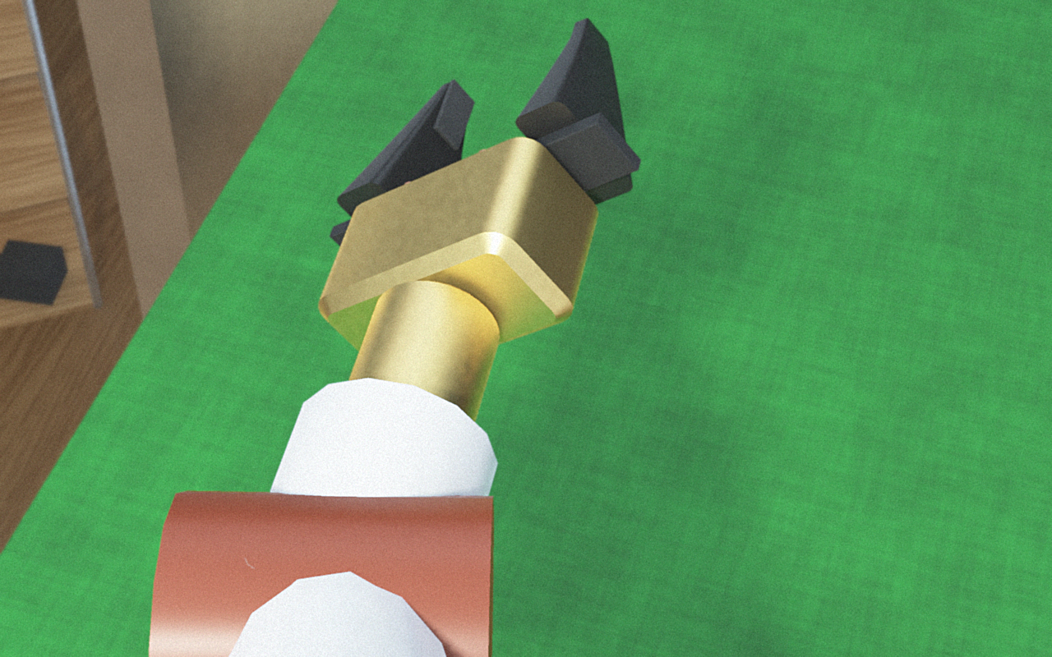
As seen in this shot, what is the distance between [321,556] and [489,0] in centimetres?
77.6

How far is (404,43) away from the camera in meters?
1.198

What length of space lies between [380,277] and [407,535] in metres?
0.126

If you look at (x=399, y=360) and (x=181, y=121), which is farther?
(x=181, y=121)

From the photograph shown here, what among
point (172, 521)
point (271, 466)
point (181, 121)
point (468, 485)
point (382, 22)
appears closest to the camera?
point (172, 521)

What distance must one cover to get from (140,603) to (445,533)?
17.47 inches

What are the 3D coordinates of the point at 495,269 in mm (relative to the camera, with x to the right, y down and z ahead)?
(-10, -19, 590)

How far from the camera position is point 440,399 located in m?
0.556

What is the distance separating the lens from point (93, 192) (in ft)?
7.941

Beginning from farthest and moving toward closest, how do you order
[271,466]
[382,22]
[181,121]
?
[181,121] → [382,22] → [271,466]

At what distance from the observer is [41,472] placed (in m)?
2.118

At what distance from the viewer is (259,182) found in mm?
1111

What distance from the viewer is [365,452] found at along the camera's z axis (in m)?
0.539

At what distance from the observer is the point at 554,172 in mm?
614

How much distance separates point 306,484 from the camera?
0.536 metres

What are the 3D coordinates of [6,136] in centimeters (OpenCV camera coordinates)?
(-61.1, -22.6, 220.5)

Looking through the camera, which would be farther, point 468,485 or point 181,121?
point 181,121

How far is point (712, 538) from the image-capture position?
944mm

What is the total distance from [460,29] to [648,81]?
0.129 meters

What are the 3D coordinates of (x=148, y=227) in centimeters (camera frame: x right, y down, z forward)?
(-36.9, -9.8, 183.1)

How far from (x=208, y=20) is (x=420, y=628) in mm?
1330

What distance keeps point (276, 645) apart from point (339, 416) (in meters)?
0.097
